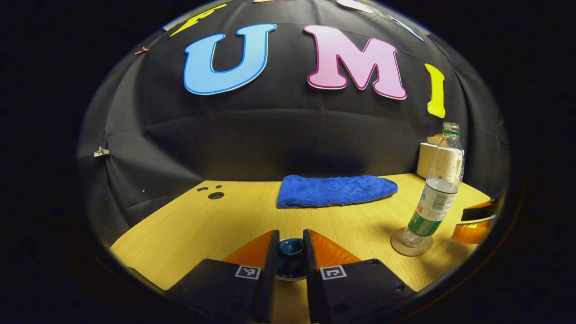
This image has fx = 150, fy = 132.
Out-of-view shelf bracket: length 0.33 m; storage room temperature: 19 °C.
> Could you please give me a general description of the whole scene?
A gripper with black and orange jaws reaches over a light wooden table, with a small dark teal object between its jaws. A folded blue cloth and a clear bottle with a green and white label are on the table. Behind them, colorful letters are attached to a dark fabric backdrop.
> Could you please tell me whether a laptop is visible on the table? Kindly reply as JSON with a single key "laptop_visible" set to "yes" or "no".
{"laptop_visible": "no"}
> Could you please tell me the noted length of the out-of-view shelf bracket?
The noted length of the shelf bracket is 0.33 m.
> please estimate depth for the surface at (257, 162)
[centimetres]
About 46.4 cm.
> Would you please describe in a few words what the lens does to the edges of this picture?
Dark, rounded fisheye edges
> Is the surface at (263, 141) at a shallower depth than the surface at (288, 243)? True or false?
False.
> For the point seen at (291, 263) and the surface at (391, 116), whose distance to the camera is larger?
The surface at (391, 116).
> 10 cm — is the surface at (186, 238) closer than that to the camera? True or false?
False.
